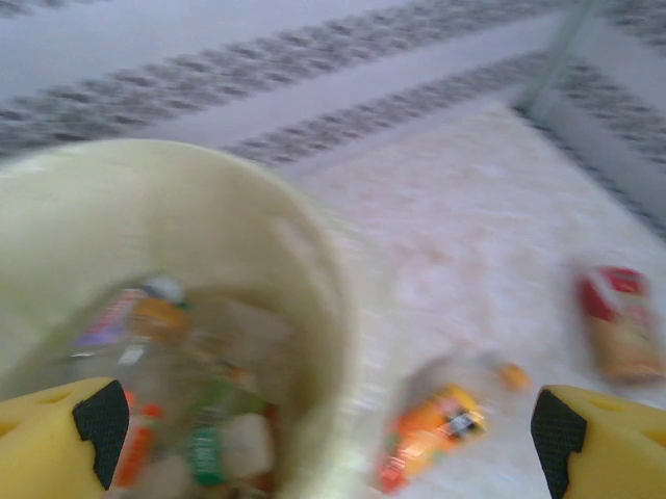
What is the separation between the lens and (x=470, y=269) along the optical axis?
57.9cm

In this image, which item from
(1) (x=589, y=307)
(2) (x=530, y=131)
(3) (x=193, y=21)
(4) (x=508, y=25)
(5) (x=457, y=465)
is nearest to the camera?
(3) (x=193, y=21)

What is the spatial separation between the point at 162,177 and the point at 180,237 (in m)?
0.06

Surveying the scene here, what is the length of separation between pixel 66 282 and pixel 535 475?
0.50m

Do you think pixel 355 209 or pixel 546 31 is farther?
pixel 546 31

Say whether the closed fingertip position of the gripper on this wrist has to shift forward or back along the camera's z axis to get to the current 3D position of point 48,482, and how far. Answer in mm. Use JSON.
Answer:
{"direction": "back", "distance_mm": 24}

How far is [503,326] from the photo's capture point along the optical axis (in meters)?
0.54

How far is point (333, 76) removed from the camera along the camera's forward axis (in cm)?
53.1

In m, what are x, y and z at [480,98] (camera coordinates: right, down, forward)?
(0.278, -0.279, 0.733)

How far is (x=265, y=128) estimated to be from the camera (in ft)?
1.77

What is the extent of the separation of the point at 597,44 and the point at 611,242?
0.33 metres

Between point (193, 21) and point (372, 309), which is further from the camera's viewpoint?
point (193, 21)

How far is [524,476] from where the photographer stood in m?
0.44

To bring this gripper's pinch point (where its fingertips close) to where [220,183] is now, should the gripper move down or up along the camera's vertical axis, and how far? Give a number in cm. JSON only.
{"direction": "up", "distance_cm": 8.1}

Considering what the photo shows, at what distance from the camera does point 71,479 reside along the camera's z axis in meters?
0.08

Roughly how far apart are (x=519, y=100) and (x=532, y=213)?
0.977ft

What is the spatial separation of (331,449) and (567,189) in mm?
670

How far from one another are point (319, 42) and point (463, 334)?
401 mm

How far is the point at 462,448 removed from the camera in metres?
0.45

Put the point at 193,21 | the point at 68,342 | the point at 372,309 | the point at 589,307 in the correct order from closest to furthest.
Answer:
the point at 372,309 < the point at 68,342 < the point at 193,21 < the point at 589,307

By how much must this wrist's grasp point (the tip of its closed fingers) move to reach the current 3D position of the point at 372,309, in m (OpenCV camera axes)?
(0.022, -0.006, 0.114)

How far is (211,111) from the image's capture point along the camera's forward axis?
479mm

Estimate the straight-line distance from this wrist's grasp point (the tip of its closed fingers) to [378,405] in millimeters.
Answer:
99

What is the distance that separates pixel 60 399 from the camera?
79mm

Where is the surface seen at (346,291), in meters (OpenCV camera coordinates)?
(0.010, 0.020, 0.212)

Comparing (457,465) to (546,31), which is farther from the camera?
(546,31)

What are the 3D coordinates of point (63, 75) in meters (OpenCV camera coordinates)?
(-0.239, -0.162, 0.369)
